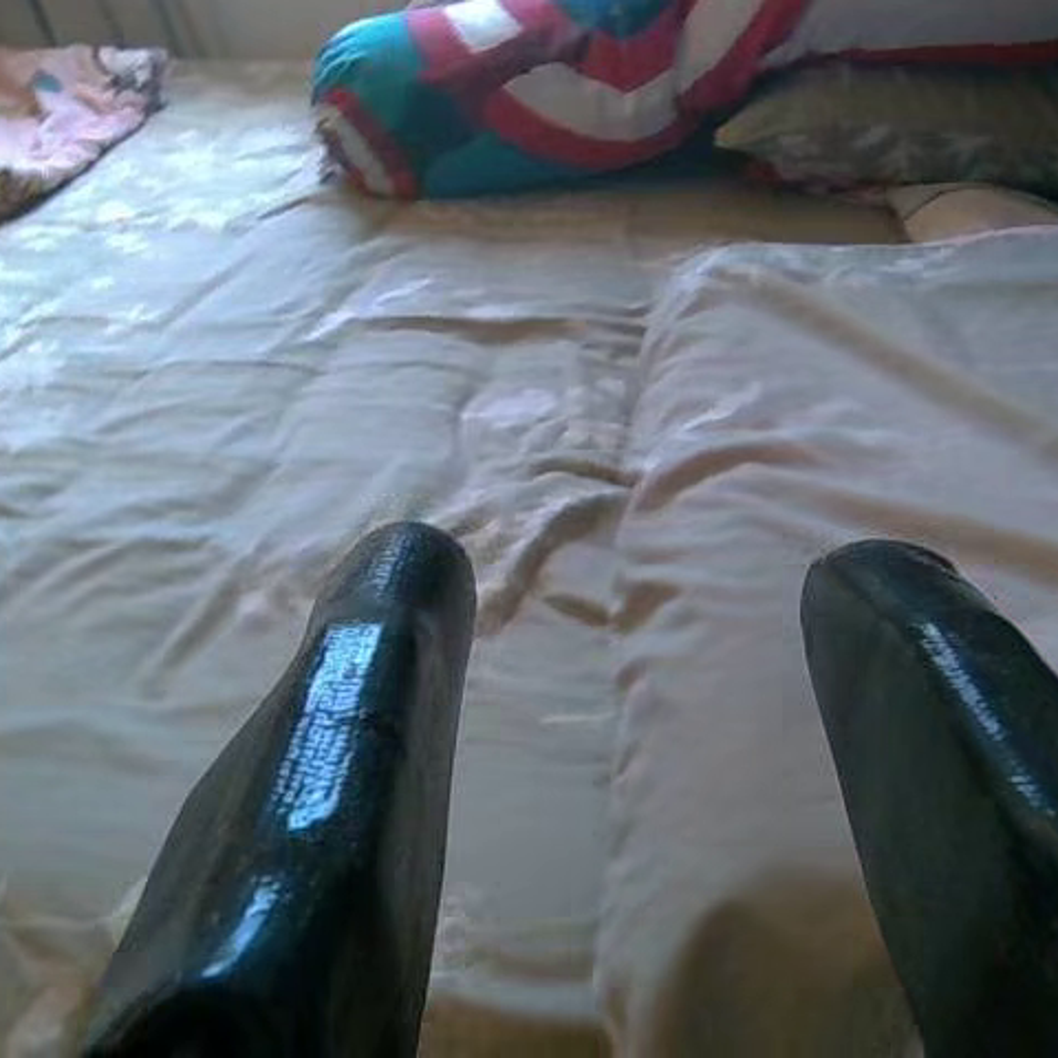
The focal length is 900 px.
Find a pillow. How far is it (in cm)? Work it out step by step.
Pixel: (843, 126)
Opposite edges: (920, 182), (921, 68)
Size in the image = √((921 - 920)² + (182 - 68)²) = 114 px
Real size ≈ 10.4 cm
Distance from the camera = focal length · real size / size in the image = 900 · 10.4 / 114 = 82.1 cm
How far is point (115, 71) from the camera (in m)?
1.169
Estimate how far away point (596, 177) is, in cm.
97.9
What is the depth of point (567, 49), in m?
0.877
